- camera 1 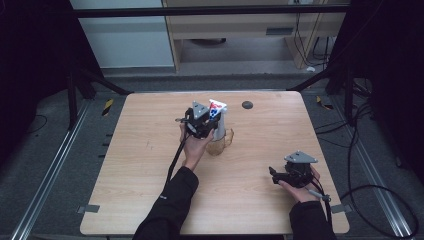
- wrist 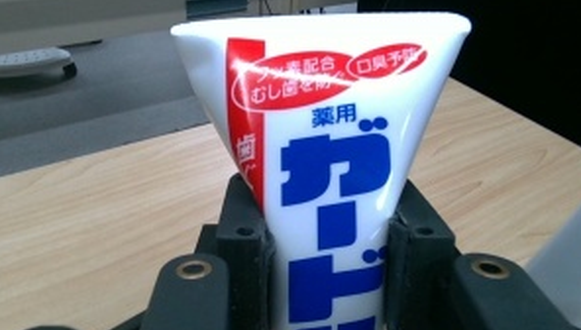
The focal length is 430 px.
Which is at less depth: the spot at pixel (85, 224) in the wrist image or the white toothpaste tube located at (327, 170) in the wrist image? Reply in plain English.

the white toothpaste tube located at (327, 170) in the wrist image

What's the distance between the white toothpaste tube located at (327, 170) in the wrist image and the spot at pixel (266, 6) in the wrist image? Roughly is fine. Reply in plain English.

roughly 1409 millimetres

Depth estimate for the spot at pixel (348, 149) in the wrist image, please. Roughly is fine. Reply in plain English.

That's 81 millimetres.

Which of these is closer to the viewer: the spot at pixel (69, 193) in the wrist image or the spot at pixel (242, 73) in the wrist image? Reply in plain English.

It's the spot at pixel (242, 73) in the wrist image.

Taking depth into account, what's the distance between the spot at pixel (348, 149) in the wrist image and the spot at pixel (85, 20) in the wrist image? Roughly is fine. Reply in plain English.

Roughly 1223 millimetres.

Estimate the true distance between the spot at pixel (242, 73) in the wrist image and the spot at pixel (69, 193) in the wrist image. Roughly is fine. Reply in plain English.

I get 280 millimetres.

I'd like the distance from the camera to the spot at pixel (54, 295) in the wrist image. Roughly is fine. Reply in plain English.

About 241 millimetres.

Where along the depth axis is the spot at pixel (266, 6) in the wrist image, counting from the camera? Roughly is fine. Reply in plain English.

I'd estimate 1391 millimetres.

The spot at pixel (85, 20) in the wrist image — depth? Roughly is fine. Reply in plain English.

Somewhere near 1105 millimetres.

